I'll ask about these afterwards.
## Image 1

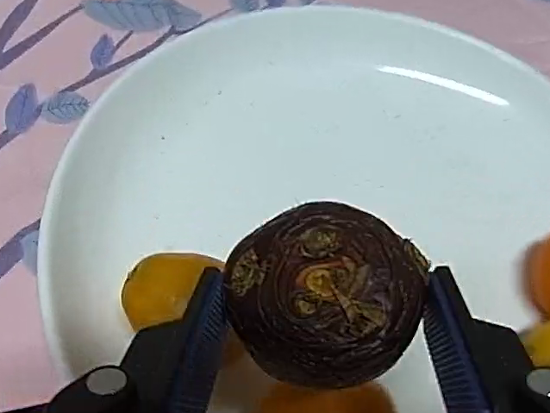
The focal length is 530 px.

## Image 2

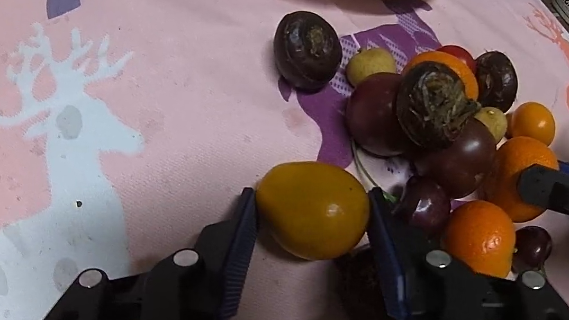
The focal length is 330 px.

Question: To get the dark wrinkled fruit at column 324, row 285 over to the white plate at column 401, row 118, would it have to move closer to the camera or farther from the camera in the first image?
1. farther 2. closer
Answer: 1

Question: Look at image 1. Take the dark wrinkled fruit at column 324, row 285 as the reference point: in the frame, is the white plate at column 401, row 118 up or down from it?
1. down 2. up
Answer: 2

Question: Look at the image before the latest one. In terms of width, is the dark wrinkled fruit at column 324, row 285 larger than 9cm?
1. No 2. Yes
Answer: 1

